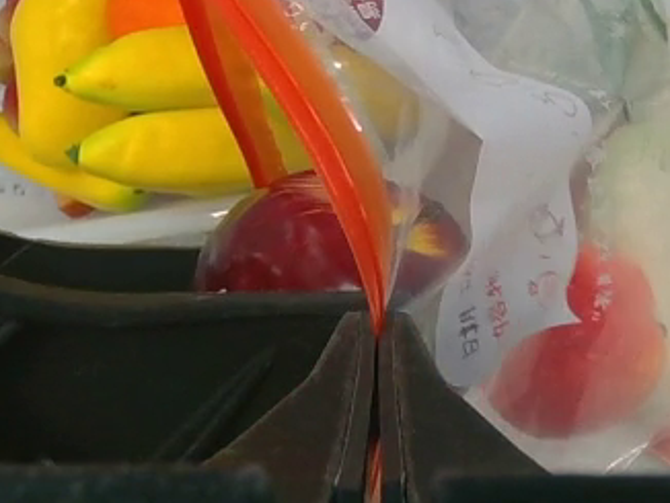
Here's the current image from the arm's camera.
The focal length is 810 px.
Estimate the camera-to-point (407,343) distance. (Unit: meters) About 0.126 meters
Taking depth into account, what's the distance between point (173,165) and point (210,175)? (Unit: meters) About 0.016 meters
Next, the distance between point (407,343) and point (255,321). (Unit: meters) About 0.040 meters
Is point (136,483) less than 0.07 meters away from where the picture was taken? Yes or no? Yes
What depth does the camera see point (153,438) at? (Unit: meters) About 0.151 meters
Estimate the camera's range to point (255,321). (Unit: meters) About 0.156 meters
